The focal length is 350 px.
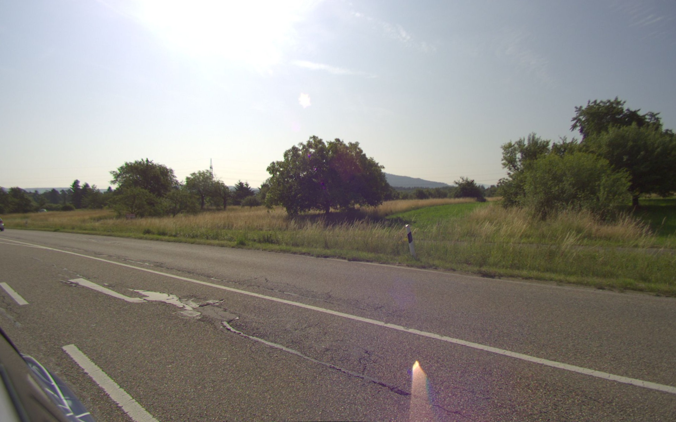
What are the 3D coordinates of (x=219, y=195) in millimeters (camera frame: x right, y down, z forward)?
(-20164, -2484, 62742)

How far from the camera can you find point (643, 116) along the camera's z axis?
33.5 metres

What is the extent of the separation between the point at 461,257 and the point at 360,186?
19.4 meters

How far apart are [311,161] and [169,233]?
12.0 meters

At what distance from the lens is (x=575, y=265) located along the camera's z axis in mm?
8455

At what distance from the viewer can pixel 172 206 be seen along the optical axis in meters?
49.8

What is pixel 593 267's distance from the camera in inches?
325

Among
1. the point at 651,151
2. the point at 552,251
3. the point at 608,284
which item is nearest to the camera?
the point at 608,284

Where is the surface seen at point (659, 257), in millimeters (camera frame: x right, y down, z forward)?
(7676, 1098, 8249)

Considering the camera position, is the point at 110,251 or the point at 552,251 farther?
the point at 110,251

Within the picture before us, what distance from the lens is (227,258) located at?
1110cm

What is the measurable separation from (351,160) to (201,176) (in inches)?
1929

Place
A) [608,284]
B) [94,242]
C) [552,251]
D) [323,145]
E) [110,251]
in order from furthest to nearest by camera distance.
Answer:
[323,145]
[94,242]
[110,251]
[552,251]
[608,284]

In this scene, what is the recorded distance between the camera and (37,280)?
8251 millimetres

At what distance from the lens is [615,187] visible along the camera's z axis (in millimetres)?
17078

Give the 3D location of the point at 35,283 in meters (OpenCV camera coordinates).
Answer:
(-6.58, 1.59, 7.77)

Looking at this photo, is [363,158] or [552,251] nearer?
[552,251]

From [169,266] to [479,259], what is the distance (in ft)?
28.0

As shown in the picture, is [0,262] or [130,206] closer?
[0,262]

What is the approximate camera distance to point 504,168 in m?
28.8

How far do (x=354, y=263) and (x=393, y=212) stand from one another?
2988 cm

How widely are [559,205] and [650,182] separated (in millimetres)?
11701

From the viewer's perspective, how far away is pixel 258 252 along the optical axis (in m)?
12.4
